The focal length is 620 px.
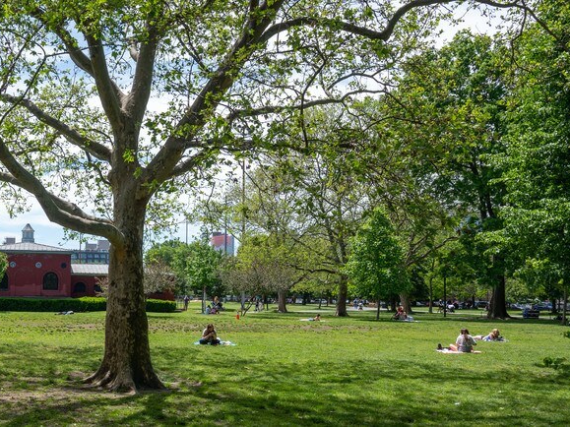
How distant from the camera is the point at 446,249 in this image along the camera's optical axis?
42.0 m

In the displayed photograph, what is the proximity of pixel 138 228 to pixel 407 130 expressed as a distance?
5.29 meters

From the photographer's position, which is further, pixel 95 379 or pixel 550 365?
pixel 95 379

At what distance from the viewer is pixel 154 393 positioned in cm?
1101

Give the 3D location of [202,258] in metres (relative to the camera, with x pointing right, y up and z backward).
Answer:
(-7.51, -4.07, -56.00)

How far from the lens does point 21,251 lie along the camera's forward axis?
177 feet

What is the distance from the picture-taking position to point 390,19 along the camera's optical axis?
11.3m

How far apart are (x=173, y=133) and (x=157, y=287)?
35374mm

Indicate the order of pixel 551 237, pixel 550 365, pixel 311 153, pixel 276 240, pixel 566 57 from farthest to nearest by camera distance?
pixel 276 240, pixel 551 237, pixel 566 57, pixel 311 153, pixel 550 365

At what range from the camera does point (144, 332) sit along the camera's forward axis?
37.8 ft

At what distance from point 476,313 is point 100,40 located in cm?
5981

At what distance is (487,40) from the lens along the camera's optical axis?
11.6 m

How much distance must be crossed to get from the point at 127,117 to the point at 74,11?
9.49 ft

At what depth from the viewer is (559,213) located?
1706cm

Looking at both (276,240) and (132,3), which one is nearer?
(132,3)

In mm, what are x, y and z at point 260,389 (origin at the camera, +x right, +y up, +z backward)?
(-469, -3343, -11751)

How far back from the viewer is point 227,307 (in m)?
71.0

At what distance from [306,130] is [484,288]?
53.8m

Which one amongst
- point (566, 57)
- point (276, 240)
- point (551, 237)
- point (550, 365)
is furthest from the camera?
point (276, 240)

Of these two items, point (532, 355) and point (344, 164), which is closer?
point (344, 164)

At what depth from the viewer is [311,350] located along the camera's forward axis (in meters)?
19.0

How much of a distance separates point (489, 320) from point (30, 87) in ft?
127

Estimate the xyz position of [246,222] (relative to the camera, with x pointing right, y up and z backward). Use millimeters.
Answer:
(-2526, -615, -40585)
